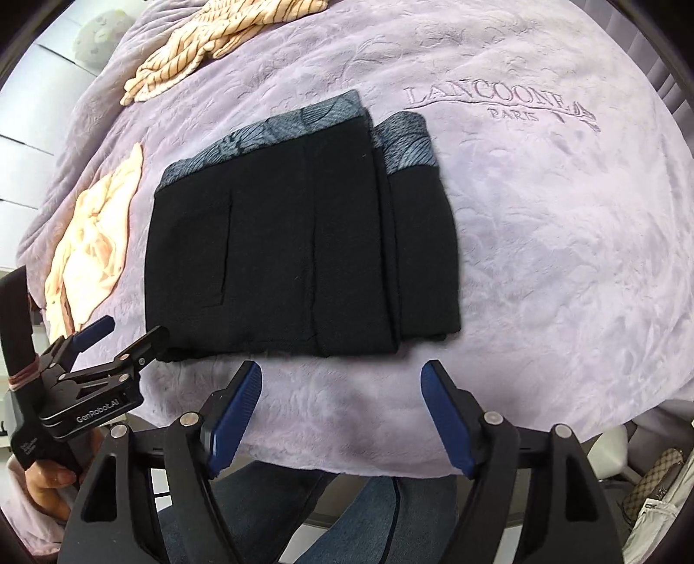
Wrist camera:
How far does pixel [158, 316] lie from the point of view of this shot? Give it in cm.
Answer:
22.1 cm.
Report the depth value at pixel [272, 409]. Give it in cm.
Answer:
21.2 cm.
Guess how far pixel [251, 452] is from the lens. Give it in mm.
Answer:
214 mm.
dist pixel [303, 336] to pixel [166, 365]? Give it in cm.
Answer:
22.2 cm.
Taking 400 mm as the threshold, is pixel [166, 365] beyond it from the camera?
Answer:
Nope.
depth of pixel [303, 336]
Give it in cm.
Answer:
16.2 cm.
